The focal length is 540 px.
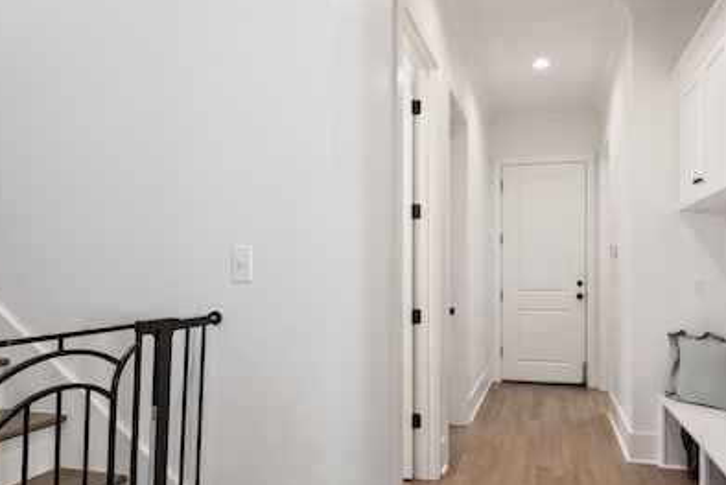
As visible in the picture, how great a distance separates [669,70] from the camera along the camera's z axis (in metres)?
3.28

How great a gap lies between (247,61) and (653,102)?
9.02 feet

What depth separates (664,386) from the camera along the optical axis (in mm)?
3202

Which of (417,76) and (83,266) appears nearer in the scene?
(83,266)

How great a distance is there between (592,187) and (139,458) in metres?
4.95

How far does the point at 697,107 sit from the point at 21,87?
3059 millimetres

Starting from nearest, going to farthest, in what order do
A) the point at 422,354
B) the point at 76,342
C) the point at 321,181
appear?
1. the point at 321,181
2. the point at 76,342
3. the point at 422,354

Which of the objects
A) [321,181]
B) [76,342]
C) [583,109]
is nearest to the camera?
[321,181]

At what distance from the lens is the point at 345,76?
1.72 meters

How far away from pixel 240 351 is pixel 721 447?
2.01 meters

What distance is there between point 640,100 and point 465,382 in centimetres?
237

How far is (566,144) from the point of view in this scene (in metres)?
5.53

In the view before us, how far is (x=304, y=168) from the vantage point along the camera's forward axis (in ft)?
5.26

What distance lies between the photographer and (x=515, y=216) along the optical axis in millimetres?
5678

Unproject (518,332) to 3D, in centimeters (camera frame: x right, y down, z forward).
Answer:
(169, 98, 564)

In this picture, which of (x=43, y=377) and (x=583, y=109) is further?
(x=583, y=109)

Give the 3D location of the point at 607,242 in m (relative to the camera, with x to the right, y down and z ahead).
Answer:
(2.30, 0.00, 4.85)

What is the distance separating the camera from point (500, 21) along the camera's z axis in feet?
12.5

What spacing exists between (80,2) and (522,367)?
5.01 m

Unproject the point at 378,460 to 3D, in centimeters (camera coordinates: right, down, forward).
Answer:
(6, 82, 199)

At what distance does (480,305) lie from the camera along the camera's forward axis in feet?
15.8

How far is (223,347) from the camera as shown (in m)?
1.67

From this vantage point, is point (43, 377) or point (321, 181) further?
point (43, 377)
